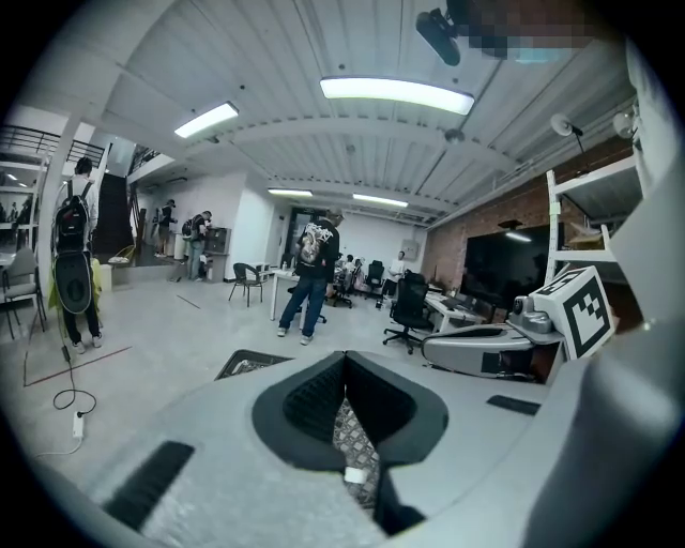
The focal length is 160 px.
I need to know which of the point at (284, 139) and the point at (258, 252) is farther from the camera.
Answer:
point at (258, 252)
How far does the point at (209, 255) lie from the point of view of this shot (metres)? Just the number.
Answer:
2.96
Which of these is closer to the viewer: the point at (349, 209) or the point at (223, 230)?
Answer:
point at (223, 230)
